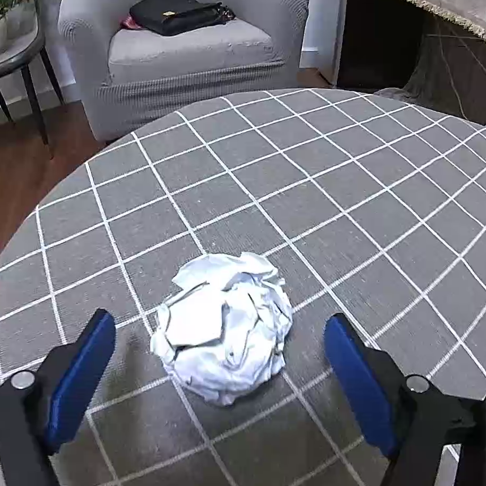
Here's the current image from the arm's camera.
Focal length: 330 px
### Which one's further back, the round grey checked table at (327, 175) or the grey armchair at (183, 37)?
the grey armchair

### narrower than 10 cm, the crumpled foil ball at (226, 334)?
yes

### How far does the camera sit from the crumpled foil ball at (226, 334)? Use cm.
10.0 cm

